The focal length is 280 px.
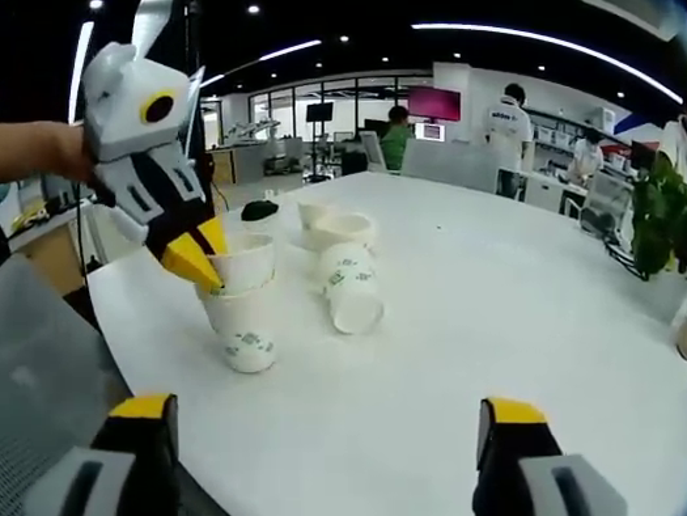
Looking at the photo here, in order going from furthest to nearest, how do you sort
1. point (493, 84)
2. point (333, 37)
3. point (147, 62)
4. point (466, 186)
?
point (493, 84) → point (333, 37) → point (466, 186) → point (147, 62)

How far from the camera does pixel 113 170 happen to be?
0.455 feet

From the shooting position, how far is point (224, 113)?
4753 millimetres

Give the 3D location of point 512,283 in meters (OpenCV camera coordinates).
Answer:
(0.276, 0.039, 0.387)

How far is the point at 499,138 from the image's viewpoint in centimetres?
187.6

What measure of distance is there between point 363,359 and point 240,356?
11.7cm

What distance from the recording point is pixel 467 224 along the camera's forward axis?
2.075ft

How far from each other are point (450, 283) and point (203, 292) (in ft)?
1.082

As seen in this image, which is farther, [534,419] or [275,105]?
[275,105]

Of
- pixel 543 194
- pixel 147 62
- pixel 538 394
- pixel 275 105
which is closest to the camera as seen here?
pixel 147 62

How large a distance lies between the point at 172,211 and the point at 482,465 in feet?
0.744

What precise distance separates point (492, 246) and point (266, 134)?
17.429 feet

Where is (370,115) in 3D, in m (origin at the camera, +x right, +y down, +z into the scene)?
(0.568, -2.777, 4.861)

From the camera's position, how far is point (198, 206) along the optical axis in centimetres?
18.9

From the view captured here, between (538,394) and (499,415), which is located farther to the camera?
(538,394)

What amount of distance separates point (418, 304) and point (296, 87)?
581.2cm

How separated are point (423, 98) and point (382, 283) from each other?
281.3 cm

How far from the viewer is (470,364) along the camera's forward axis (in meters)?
0.244

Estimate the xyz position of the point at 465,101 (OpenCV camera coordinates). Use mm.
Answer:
(2080, -2631, 3765)

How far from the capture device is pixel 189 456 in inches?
5.72

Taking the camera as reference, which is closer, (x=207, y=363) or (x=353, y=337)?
(x=207, y=363)

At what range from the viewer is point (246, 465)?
0.149 m

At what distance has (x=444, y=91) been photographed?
2405 mm
